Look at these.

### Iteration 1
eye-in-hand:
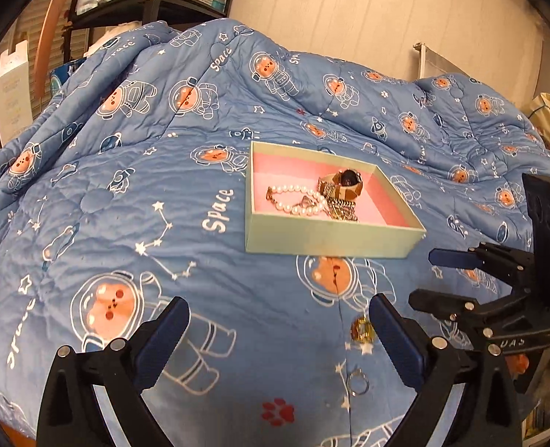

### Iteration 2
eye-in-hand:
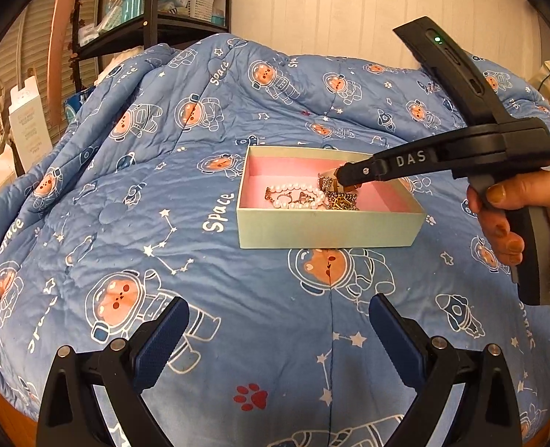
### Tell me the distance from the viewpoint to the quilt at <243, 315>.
Measured from the camera, the quilt at <243, 315> is 161 mm away.

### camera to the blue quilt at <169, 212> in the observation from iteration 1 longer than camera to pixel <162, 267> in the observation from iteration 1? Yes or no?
Yes.

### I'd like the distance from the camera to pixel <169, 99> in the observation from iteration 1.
Along the camera's viewing axis, pixel <169, 99> in the observation from iteration 1 is 333 mm out.

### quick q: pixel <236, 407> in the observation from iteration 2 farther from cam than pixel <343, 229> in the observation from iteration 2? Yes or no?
No.

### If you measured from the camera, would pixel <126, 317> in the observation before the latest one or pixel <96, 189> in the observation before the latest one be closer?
From the camera's viewpoint, the closer of pixel <126, 317> in the observation before the latest one and pixel <96, 189> in the observation before the latest one is pixel <126, 317> in the observation before the latest one.

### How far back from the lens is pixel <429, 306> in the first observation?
Pixel <429, 306> in the first observation is at a depth of 125 mm.

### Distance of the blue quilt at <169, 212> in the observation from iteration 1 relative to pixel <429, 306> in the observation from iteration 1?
The actual distance between pixel <429, 306> in the observation from iteration 1 and the blue quilt at <169, 212> in the observation from iteration 1 is close to 250 mm.

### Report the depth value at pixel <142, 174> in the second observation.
The z-distance from the camera to pixel <142, 174> in the second observation is 328 mm.

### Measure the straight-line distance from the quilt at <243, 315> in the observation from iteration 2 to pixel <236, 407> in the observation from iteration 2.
The real-world distance between the quilt at <243, 315> in the observation from iteration 2 and pixel <236, 407> in the observation from iteration 2 is approximately 72 mm.

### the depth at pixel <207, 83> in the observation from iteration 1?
From the look of it, pixel <207, 83> in the observation from iteration 1 is 365 mm from the camera.

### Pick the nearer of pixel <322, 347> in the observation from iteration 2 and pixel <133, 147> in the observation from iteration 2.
Of the two, pixel <322, 347> in the observation from iteration 2 and pixel <133, 147> in the observation from iteration 2, the one nearest the camera is pixel <322, 347> in the observation from iteration 2.

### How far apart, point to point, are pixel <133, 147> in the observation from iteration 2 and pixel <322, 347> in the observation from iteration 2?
distance from pixel <133, 147> in the observation from iteration 2 to pixel <322, 347> in the observation from iteration 2 is roughly 441 mm

